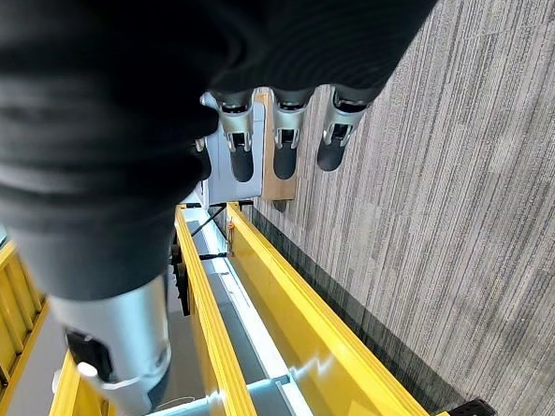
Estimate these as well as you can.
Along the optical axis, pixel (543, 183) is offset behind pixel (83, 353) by 18.1 inches.
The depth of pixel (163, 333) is 2.8 inches.
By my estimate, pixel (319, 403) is 34.9 inches from the camera.
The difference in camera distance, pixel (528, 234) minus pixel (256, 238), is -26.0 inches.
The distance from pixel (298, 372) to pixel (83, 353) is 43.3 inches.
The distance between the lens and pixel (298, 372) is 39.9 inches.
